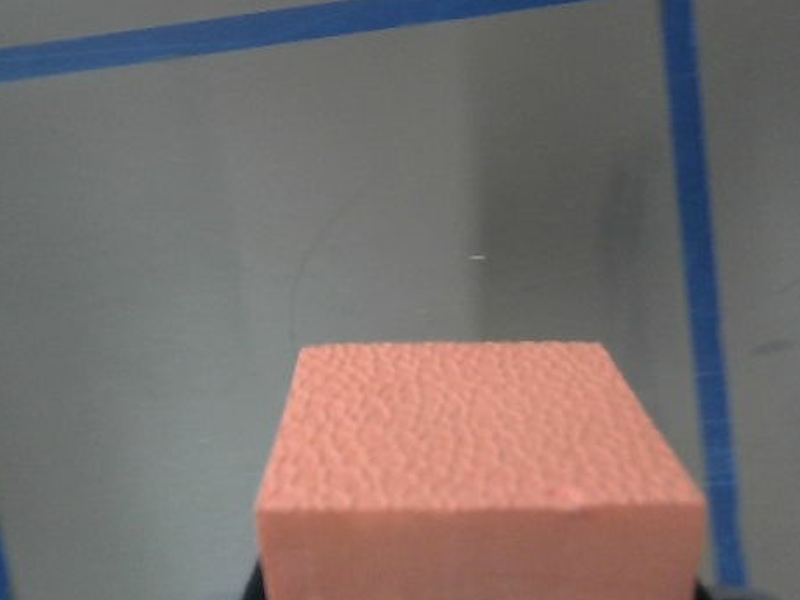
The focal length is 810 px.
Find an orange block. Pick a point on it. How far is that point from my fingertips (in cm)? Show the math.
Where the fingertips would meet: at (458, 543), depth ≈ 16.0 cm
Orange block: at (473, 503), depth ≈ 10.8 cm
Forward = object depth − fingertip depth = 10.8 − 16.0 = -5.2 cm
Right of the fingertips ≈ -0.2 cm
Down from the fingertips ≈ -2.4 cm
Distance = √(forward² + right² + down²) = √((-5.2)² + (-0.2)² + (-2.4)²) = 5.7 cm
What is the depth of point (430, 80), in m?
0.245
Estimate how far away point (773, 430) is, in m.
0.257
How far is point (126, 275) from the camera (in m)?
0.257
